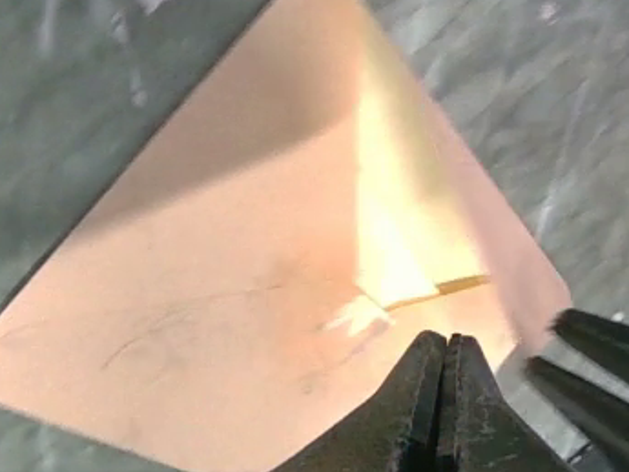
**Could you estimate how far point [434, 445] is from the camera? (Unit: inches)**
3.5

**How far away does point [197, 117] sit from the point where this was shot? (Unit: inches)**
6.6

**What distance separates point [562, 381] from point [584, 81]? (Unit: inches)**
4.3

